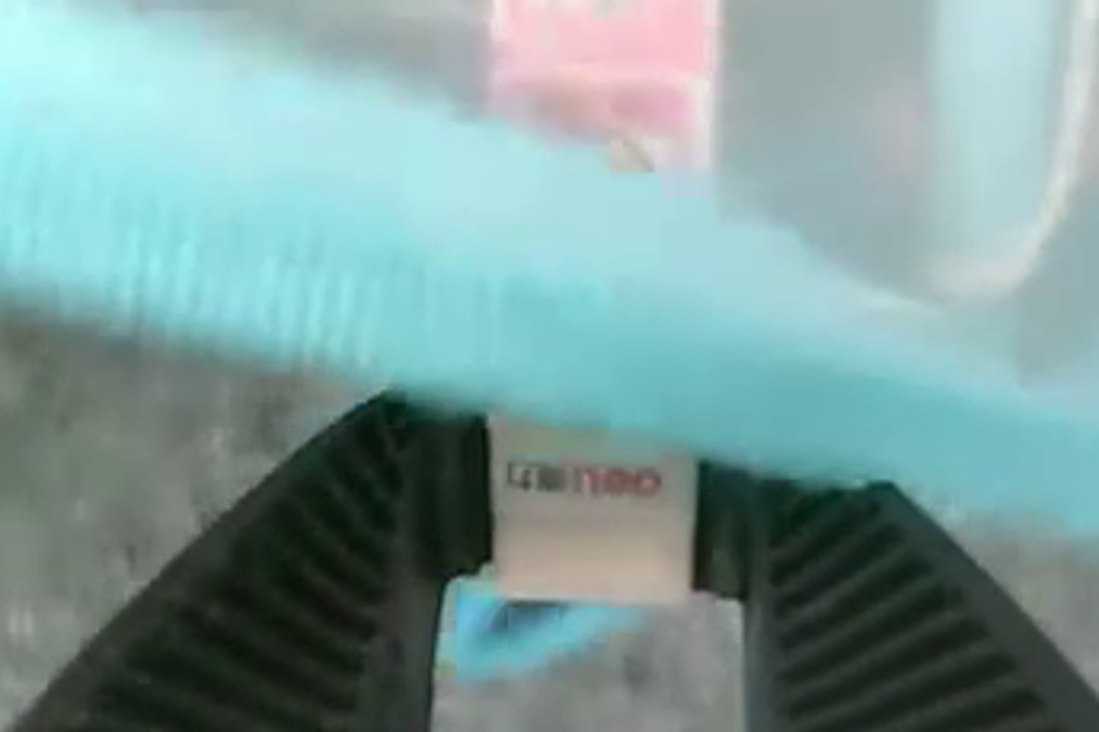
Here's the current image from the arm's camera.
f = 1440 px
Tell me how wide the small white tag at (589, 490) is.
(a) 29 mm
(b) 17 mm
(b) 17 mm
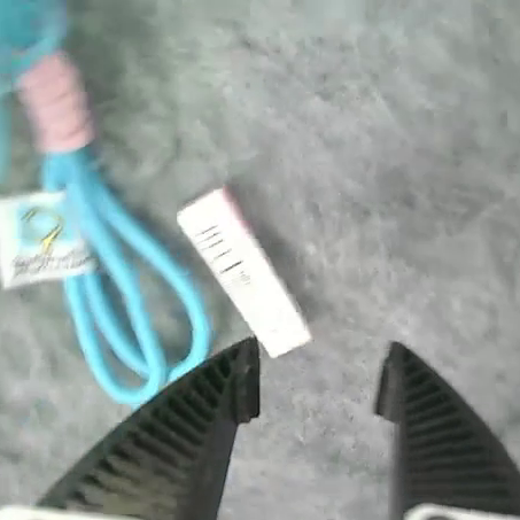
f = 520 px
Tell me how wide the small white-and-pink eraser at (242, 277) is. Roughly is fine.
19 mm
